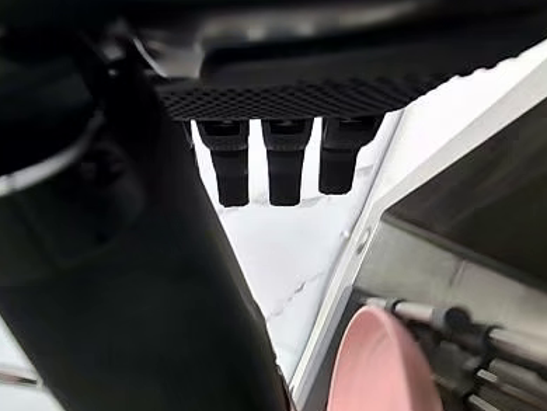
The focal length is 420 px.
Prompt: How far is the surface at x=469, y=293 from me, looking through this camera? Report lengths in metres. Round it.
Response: 0.35 metres.

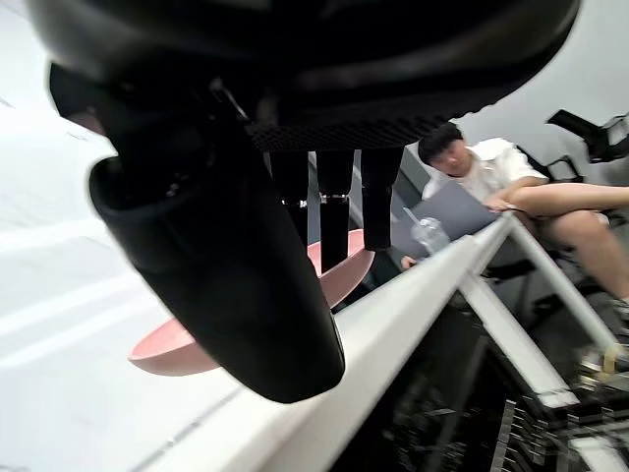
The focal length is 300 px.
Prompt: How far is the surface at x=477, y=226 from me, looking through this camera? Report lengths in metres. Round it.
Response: 1.05 metres.

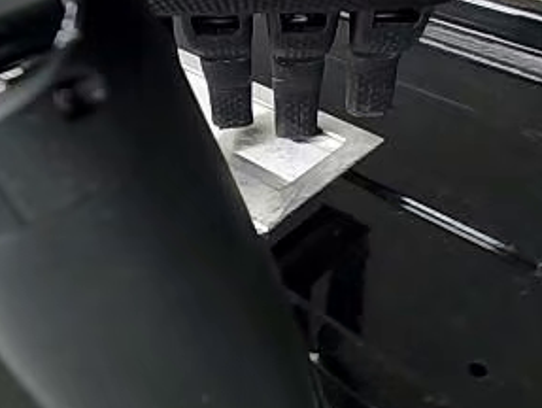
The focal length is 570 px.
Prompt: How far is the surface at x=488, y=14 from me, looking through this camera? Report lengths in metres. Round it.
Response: 0.28 metres.

